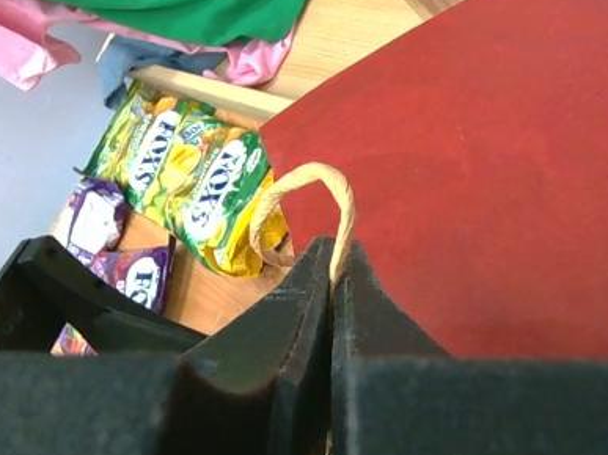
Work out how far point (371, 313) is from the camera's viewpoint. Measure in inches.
About 3.8 inches from the camera.
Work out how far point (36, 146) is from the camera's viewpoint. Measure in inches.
About 33.5 inches from the camera.
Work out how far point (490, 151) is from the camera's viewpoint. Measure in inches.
About 9.2 inches from the camera.
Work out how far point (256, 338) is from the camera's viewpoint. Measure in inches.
About 3.5 inches from the camera.
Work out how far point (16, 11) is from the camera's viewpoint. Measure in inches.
About 23.1 inches from the camera.
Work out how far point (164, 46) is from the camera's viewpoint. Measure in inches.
About 27.8 inches from the camera.
